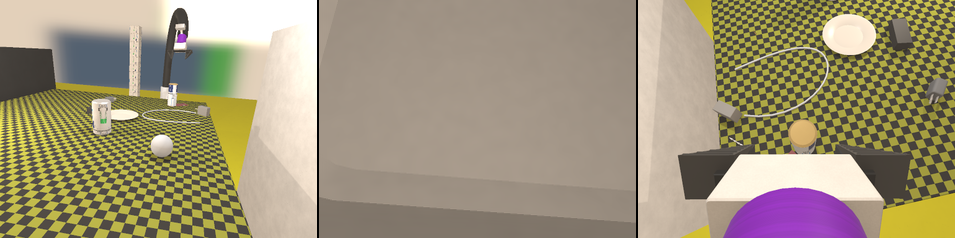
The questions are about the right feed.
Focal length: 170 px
Let me know the depth of the charger at <936, 90>.
A) 4 in
B) 16 in
C) 7 in
D) 11 in
B)

Let me know the depth of the block at <728, 111>.
A) 33 in
B) 64 in
C) 17 in
C)

Let me know the depth of the can at <802, 136>.
A) 8 in
B) 5 in
C) 12 in
D) 19 in
C)

Let me know the depth of the surface at <747, 117>.
A) 6 in
B) 18 in
C) 10 in
D) 32 in
B)

